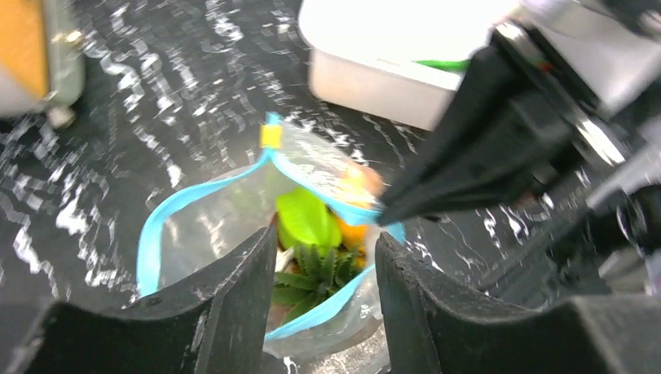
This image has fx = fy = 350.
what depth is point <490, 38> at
159 millimeters

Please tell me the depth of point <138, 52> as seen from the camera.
502 millimeters

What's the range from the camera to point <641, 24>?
103 millimeters

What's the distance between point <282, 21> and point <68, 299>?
485 millimeters

